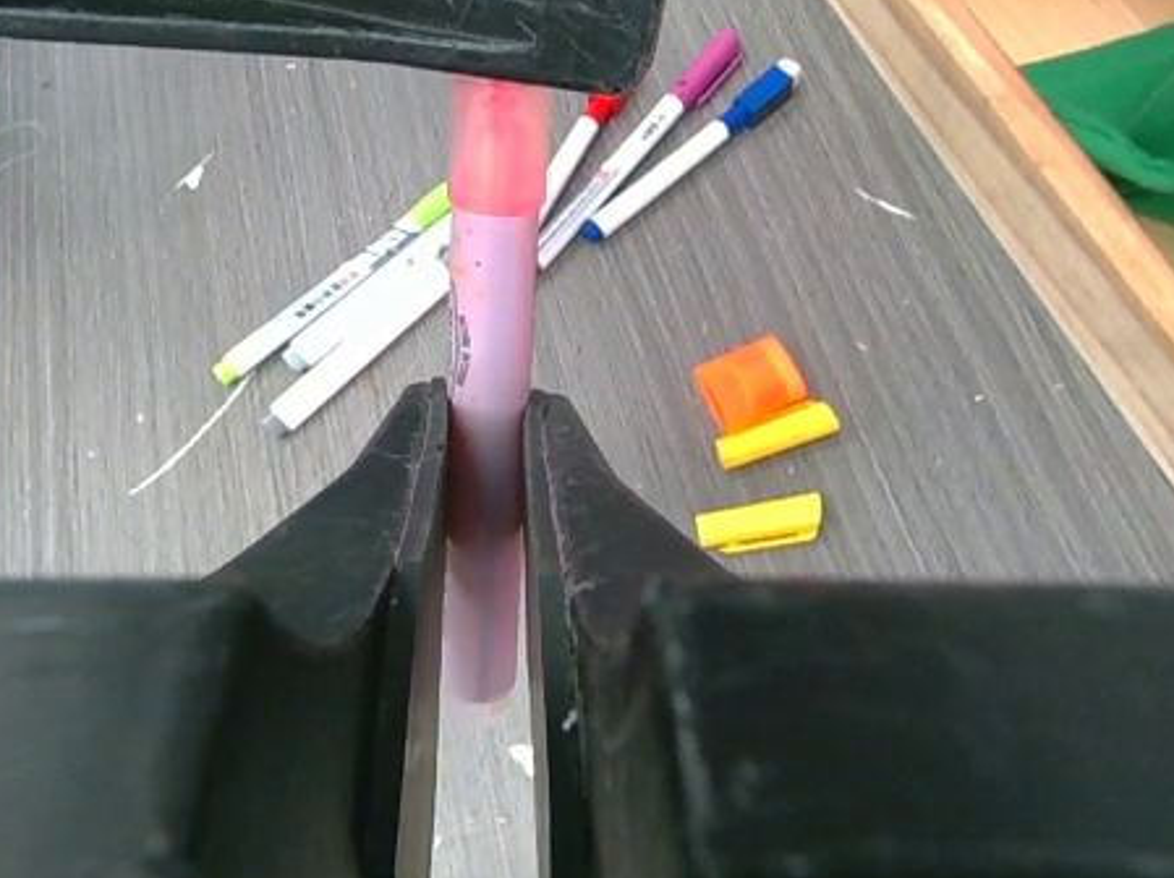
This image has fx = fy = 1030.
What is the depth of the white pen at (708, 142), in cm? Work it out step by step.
Real span ≈ 11.2 cm
Endpoints: (593, 238), (800, 66)
Span in the image = sqrt((800 - 593)^2 + (238 - 66)^2) = 269 px
Distance = focal length * real span / span in the image = 1030 * 11.2 / 269 = 42.9 cm
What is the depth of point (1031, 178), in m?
0.34
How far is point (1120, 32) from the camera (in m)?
0.41
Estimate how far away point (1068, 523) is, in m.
0.34
